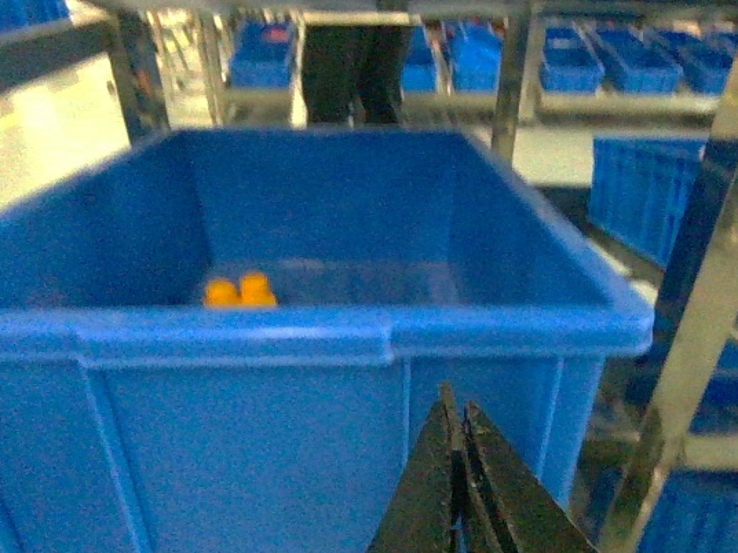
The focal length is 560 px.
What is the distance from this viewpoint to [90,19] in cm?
90.1

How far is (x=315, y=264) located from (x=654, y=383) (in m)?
0.43

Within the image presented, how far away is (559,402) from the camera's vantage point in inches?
9.98

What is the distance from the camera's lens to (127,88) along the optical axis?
1.01m

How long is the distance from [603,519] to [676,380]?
182mm

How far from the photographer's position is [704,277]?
1.121ft

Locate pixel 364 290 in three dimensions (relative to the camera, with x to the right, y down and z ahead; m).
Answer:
(-0.006, 0.017, 0.651)

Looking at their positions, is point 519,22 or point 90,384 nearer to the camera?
point 90,384

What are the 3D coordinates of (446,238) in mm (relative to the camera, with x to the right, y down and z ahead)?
(98, -48, 705)

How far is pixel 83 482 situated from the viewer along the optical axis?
0.27 m

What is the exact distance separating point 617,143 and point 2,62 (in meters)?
0.91

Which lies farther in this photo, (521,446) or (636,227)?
(636,227)

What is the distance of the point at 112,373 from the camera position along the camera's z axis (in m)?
0.24

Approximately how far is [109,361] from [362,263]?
505 mm

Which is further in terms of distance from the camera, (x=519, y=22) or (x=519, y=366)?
(x=519, y=22)

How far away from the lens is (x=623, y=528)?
479mm

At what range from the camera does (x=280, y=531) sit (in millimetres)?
283

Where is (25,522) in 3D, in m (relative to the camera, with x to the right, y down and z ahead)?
(-0.170, 0.122, 0.281)

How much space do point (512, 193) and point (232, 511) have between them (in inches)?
11.39

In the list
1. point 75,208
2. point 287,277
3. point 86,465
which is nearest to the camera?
point 86,465

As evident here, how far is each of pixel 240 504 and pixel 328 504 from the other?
0.04m

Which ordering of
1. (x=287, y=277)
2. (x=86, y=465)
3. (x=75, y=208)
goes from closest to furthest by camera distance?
(x=86, y=465) → (x=75, y=208) → (x=287, y=277)

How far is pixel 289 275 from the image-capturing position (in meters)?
0.69
